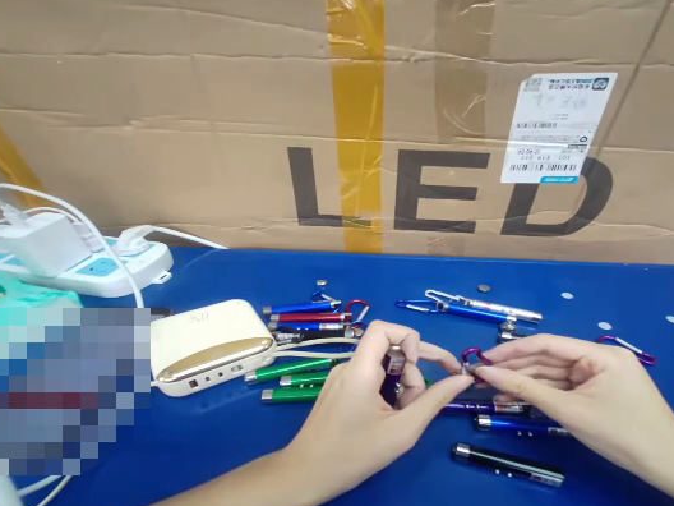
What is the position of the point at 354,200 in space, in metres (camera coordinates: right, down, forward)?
(0.022, -0.076, 0.441)

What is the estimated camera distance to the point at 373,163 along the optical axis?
40.4 centimetres

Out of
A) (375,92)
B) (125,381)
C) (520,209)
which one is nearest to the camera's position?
(125,381)

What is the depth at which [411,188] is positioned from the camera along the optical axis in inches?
16.41

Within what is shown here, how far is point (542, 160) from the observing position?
369 mm

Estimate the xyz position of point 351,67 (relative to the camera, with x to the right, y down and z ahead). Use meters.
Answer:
(0.014, -0.207, 0.337)

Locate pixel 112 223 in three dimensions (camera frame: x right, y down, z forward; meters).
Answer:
(-0.262, -0.047, 0.512)

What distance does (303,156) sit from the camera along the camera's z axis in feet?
1.35

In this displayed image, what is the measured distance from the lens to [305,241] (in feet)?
1.62

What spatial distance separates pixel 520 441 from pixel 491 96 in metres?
0.35

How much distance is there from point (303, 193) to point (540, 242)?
10.97 inches

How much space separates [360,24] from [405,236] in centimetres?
26.7

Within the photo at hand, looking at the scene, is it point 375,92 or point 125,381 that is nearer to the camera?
point 125,381

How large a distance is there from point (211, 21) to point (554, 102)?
0.29m

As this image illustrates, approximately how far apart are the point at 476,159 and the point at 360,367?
28.7 cm

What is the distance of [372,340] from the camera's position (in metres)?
0.23

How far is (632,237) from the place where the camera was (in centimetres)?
41.3

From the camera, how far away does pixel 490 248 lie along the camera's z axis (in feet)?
1.50

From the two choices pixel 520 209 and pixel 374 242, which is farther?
pixel 374 242

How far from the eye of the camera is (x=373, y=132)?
380 mm

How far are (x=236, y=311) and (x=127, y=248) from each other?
0.579ft

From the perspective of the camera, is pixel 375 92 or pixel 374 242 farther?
pixel 374 242

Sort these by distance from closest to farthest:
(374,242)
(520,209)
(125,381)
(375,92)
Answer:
(125,381) < (375,92) < (520,209) < (374,242)
